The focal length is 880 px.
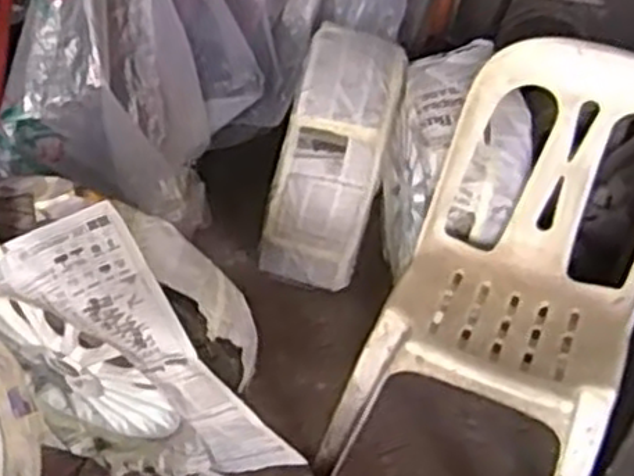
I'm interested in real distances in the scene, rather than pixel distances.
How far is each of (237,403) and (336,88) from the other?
85.6 centimetres

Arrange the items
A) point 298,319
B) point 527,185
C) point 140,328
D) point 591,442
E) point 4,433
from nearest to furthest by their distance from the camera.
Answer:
point 140,328 < point 4,433 < point 591,442 < point 527,185 < point 298,319

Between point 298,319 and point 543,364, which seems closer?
point 543,364

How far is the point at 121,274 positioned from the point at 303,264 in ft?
2.68

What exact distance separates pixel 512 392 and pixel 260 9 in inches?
47.11

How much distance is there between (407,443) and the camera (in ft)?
6.32

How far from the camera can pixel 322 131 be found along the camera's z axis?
191.7cm

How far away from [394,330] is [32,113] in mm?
833

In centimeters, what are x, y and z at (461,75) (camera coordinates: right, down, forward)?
(30.3, -34.8, 199.4)

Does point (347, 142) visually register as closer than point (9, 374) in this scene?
No

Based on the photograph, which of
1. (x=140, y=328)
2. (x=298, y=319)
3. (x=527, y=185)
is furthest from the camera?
(x=298, y=319)

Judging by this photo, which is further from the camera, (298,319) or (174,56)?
(298,319)

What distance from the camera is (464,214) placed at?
74.22 inches

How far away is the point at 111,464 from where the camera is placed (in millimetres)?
1644

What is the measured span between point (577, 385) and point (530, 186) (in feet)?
1.53

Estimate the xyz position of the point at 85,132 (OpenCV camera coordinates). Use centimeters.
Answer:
(-48.1, -22.0, 178.9)

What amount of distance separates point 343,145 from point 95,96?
0.54 metres

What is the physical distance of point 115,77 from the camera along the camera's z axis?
1.92 metres

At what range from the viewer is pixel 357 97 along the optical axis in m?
1.95

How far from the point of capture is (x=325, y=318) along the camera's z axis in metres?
2.19

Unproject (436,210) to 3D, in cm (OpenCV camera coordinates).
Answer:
(22.8, -5.2, 177.8)

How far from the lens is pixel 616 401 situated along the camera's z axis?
1.52m

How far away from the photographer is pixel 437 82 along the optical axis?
2.00 m
